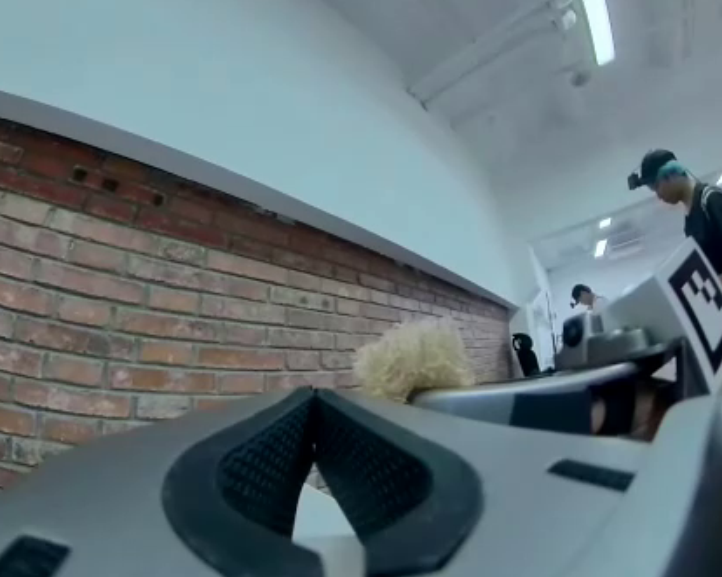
i need the depth for the point at (143, 210)
(in centimeters) -> That's 45.9 cm.
Quick sanity check: the point at (426, 258) more than 230 cm out from the camera? -> No
Tell me the distance from the viewpoint to the point at (168, 30). (in centimeters) -> Estimated at 40.1 cm.
Which would the camera see as farther away: the point at (86, 107) or the point at (424, 143)? -> Probably the point at (424, 143).
Depth-wise, the point at (171, 103) or the point at (457, 183): which comes first? -> Looks like the point at (171, 103).
Judging from the image, how far is the point at (424, 143) from the point at (86, 107)? (in centimeters) -> About 172.5 cm.
